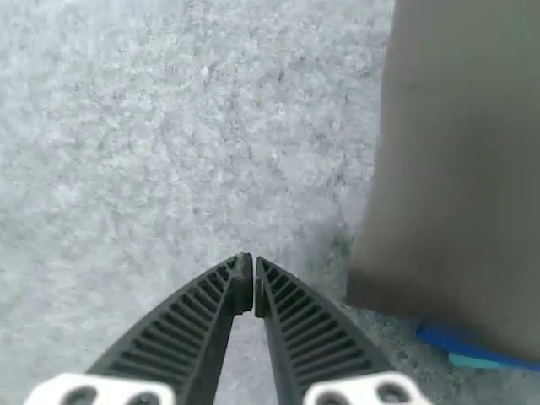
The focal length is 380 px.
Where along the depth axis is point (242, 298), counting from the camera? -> Its depth is about 12.1 centimeters.
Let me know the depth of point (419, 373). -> Maybe 14.6 centimeters.
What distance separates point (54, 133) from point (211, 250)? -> Straight line: 12.0 centimeters.
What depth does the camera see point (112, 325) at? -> Its depth is about 17.2 centimeters.
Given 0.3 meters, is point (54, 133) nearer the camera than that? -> yes
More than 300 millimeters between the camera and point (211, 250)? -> no
